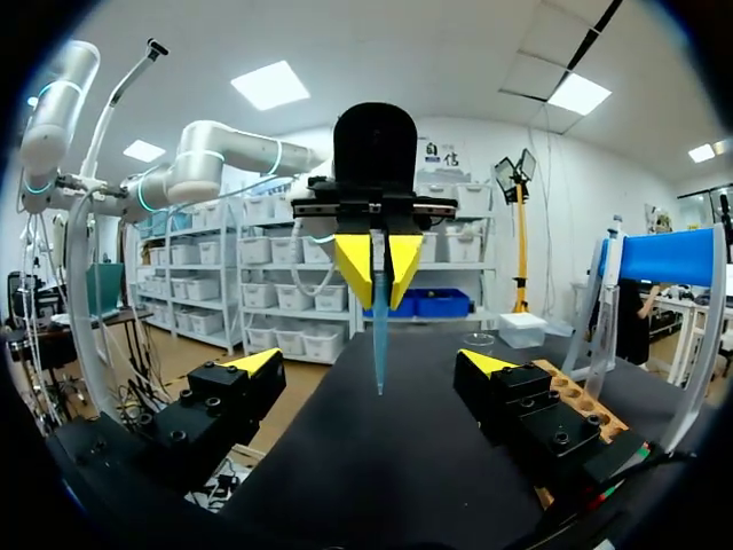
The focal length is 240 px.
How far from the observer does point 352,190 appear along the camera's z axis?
17.8 centimetres

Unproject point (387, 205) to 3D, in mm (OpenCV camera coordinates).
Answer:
(12, -46, 176)

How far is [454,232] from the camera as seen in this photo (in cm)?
179.4

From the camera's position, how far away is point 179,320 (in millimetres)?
2332

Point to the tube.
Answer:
(379, 332)

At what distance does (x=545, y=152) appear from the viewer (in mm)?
2099

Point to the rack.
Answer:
(578, 402)

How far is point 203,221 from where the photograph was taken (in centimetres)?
221.8

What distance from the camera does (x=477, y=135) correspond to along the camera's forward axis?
88.12 inches

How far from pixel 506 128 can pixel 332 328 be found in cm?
294.1

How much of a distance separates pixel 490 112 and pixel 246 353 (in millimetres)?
3683

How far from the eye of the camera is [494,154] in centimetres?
221.3

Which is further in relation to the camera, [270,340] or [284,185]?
[284,185]

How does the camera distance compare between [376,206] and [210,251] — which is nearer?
[376,206]

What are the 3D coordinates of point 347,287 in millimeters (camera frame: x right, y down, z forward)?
(-208, 169, 2113)

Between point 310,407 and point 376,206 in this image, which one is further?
point 310,407

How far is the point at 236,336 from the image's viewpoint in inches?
90.64

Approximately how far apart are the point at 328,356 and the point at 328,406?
173.5cm

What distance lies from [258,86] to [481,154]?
238.6 cm
